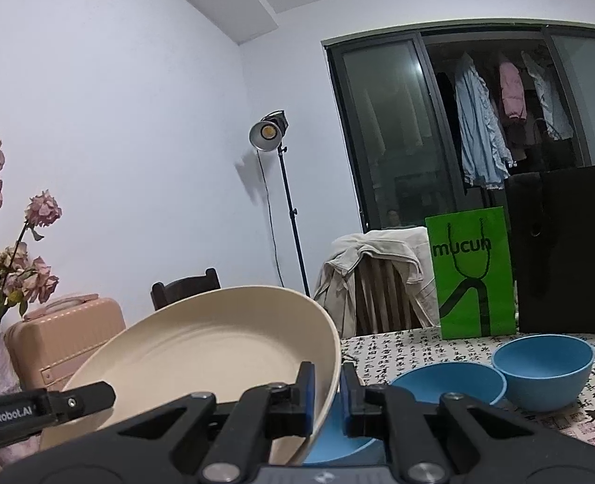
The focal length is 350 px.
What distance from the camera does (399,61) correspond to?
216.8 cm

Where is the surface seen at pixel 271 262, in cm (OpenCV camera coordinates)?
(-16.8, 13.3, 229.8)

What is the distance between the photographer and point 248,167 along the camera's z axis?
221.2 centimetres

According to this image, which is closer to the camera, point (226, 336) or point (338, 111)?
point (226, 336)

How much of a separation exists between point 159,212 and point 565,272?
4.405ft

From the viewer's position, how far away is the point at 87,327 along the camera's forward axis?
0.68 meters

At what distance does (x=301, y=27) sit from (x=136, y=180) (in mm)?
1823

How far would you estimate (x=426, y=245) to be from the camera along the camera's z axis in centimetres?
137.3

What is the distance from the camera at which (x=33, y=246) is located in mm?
747

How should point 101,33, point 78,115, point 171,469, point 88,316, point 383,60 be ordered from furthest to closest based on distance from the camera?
point 383,60 > point 101,33 > point 78,115 > point 88,316 > point 171,469

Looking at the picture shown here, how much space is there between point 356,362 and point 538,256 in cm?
44.9

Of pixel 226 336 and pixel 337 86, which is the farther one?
pixel 337 86

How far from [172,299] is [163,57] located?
118.1 cm

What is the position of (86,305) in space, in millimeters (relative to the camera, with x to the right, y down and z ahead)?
(-498, 130, 702)

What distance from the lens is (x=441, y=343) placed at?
692 millimetres

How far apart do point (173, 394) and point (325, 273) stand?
4.357 feet

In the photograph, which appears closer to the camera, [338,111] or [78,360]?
[78,360]

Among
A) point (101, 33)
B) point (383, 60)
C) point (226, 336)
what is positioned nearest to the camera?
point (226, 336)

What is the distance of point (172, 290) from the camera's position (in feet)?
4.05

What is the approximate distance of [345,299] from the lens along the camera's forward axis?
57.75 inches

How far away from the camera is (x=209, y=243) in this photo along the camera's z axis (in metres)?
1.64

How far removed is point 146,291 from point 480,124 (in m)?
2.64

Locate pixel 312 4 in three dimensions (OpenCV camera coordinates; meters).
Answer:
(0.072, -1.827, 2.218)
